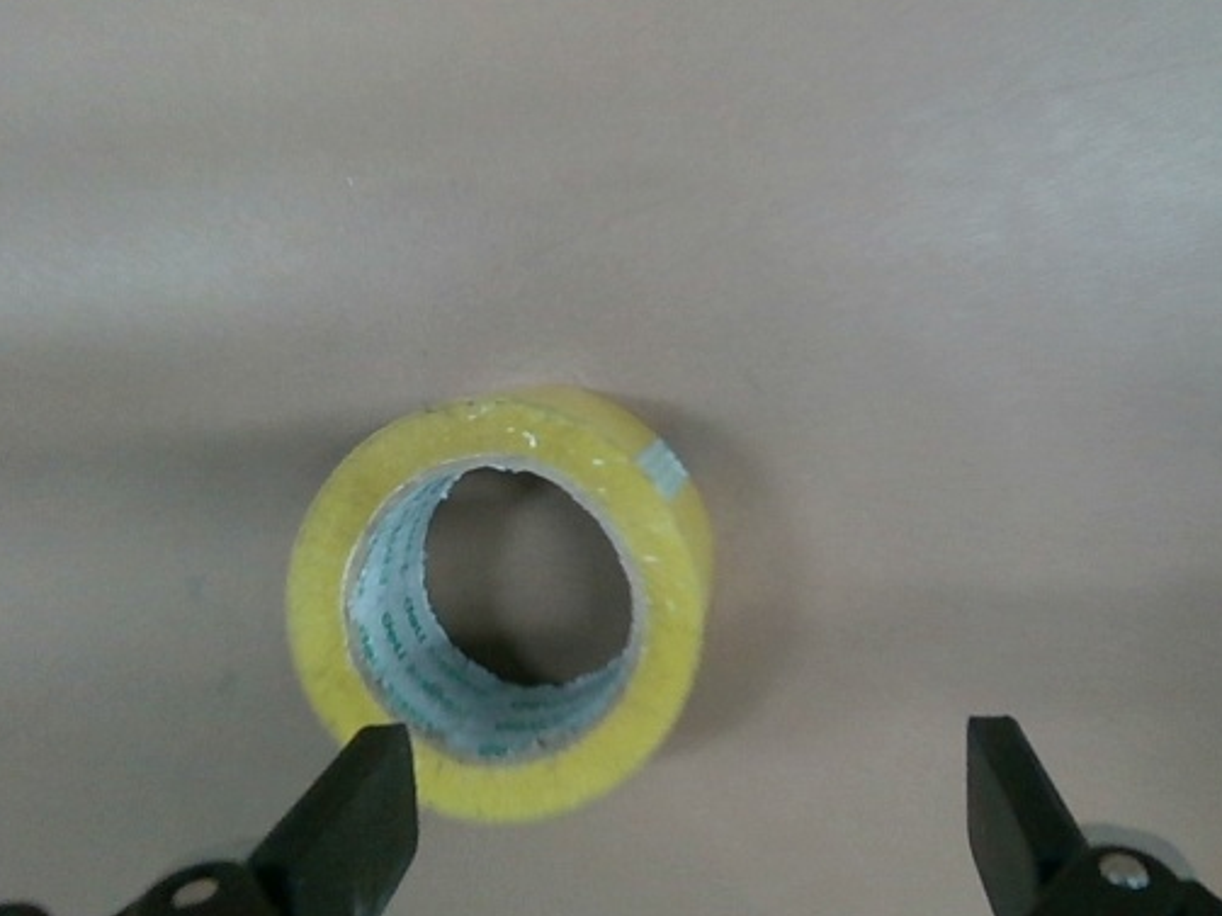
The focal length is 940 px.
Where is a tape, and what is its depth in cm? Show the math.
Pixel: (501, 749)
Edges: (499, 397), (499, 820)
Span in pixels = 820 - 397 = 423 px
Real span ≈ 10.6 cm
Distance from the camera = focal length × real span / span in pixels = 940 × 10.6 / 423 = 23.6 cm
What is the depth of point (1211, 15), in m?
0.261
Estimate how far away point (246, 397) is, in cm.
27.5
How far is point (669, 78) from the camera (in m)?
0.266
